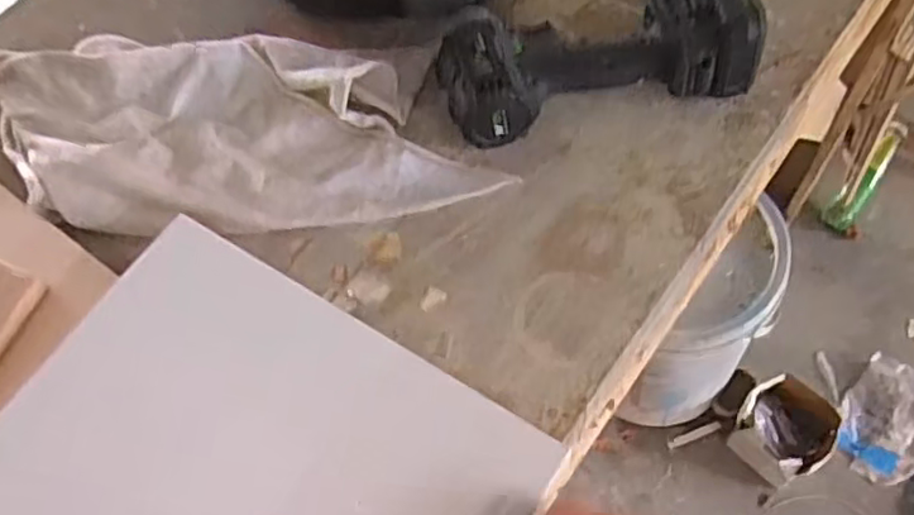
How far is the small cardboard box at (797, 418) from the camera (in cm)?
130.4
